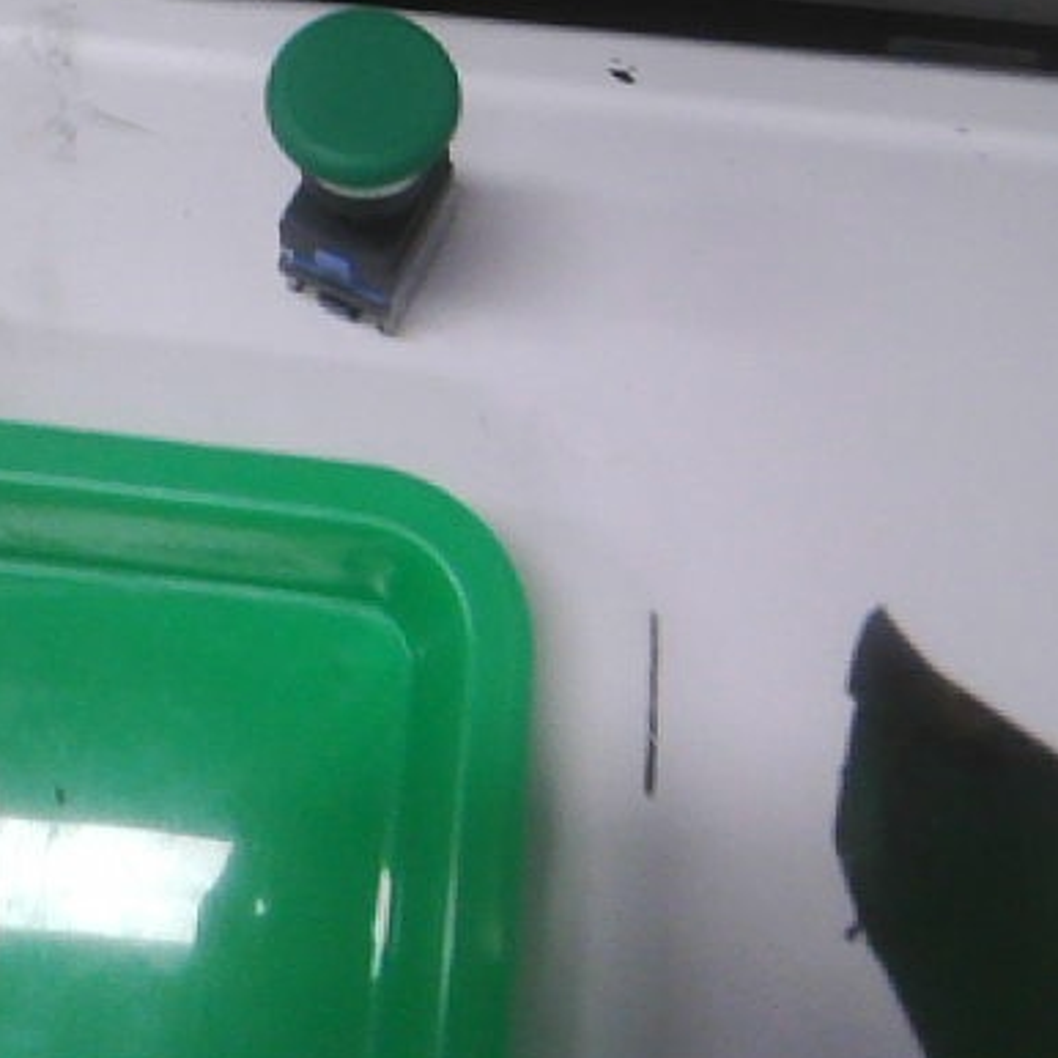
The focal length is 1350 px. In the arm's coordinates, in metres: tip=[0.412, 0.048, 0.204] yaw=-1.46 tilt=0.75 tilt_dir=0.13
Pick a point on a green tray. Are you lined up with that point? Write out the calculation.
Green tray: pixel (483, 601)
Where the gripper would land if lowered straight down: (421, 880)
Offset right in the picture ≈ 0.014 m
Offset up in the picture ≈ 0.053 m
Picture right, in the arm's axes = (cos(yaw), sin(yaw)) = (cos(-1.46), sin(-1.46)) = (0.111, -0.994)
Picture up, in the arm's axes = (-sin(yaw), cos(yaw)) = (0.994, 0.111)
Move = offset right × picture right + offset up × picture up = 0.014 × (0.111, -0.994) + 0.053 × (0.994, 0.111) = (0.054, -0.008) m
Goal = tip + move = (0.412, 0.048) + (0.054, -0.008) = (0.466, 0.040) m
Distance to move = √(0.054² + (-0.008)²) = 0.055 m
Lined up (within 0.02 m)? 0.055 ≥ 0.02, so no
